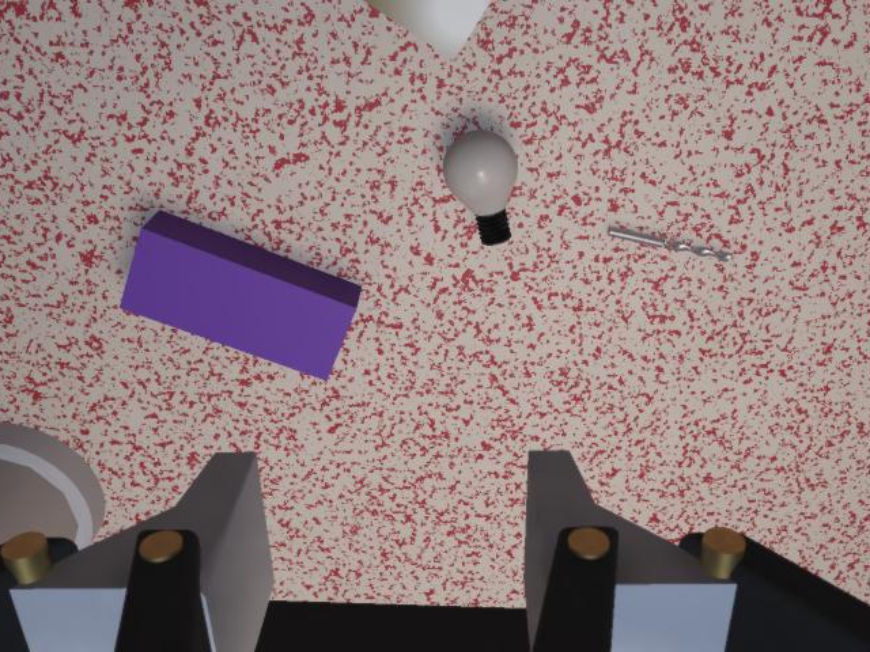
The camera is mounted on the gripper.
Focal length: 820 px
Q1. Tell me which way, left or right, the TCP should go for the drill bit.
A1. right

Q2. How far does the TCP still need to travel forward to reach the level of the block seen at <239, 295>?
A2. 0.231 m

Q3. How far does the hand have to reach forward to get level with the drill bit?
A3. 0.254 m

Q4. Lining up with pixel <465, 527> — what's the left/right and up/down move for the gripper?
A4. right by 0.010 m; down by 0.219 m

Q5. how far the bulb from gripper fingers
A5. 0.227 m

